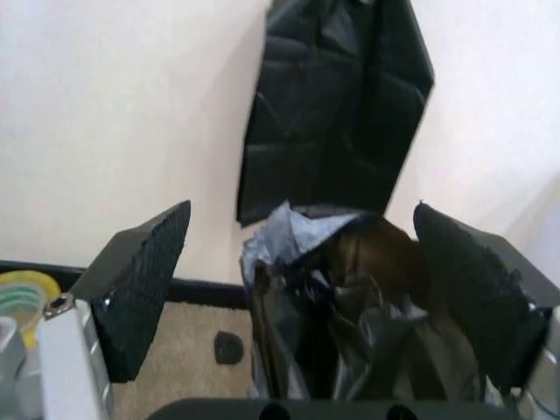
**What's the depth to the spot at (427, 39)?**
0.484 metres

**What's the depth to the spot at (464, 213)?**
0.655 metres

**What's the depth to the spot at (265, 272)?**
0.350 metres

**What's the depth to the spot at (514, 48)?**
0.514 metres

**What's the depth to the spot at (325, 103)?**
0.464 metres

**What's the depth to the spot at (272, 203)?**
0.510 metres

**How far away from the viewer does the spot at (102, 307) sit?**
0.069 metres

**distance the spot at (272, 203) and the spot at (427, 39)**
0.342 metres

